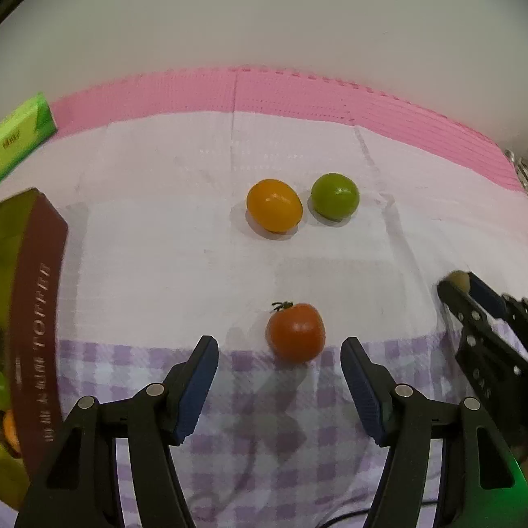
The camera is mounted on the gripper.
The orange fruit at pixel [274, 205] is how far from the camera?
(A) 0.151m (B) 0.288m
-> A
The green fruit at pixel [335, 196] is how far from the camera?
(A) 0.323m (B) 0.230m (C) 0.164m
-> C
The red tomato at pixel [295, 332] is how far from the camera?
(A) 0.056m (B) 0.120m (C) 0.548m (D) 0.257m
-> B
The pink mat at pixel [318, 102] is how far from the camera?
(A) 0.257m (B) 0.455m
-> A
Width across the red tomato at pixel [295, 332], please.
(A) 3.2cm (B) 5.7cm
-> A
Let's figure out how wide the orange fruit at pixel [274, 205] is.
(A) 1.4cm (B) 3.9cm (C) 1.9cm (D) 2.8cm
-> B
